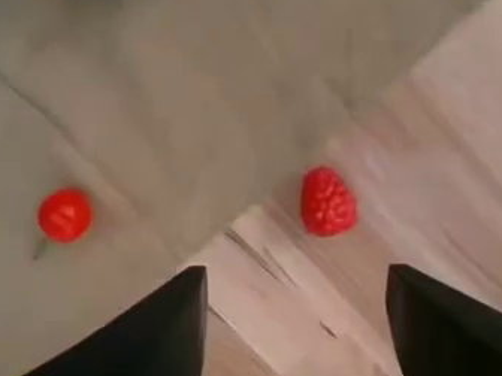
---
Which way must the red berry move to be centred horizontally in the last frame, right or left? left
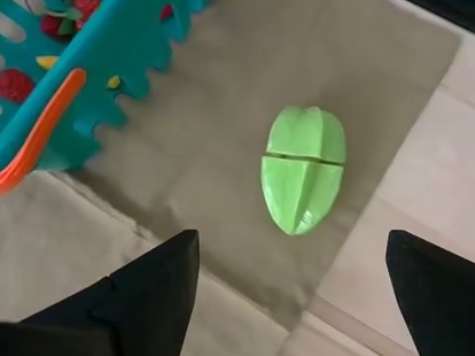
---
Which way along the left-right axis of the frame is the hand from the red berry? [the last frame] right
